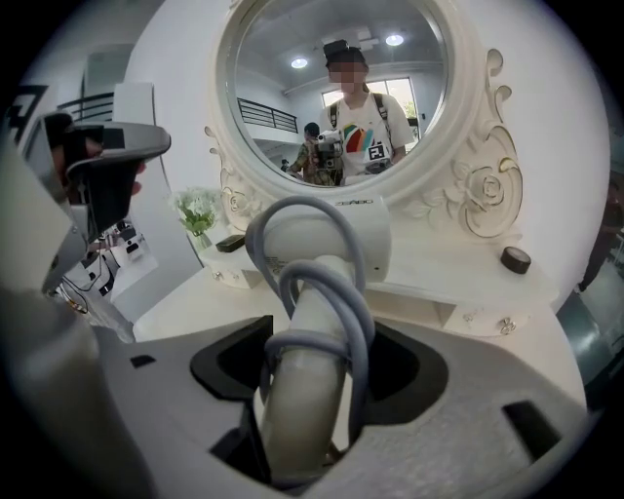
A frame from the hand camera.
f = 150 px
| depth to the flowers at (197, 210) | 34cm |
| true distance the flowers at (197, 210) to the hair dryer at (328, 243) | 41cm |
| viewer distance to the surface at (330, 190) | 24cm |
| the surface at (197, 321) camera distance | 26cm |
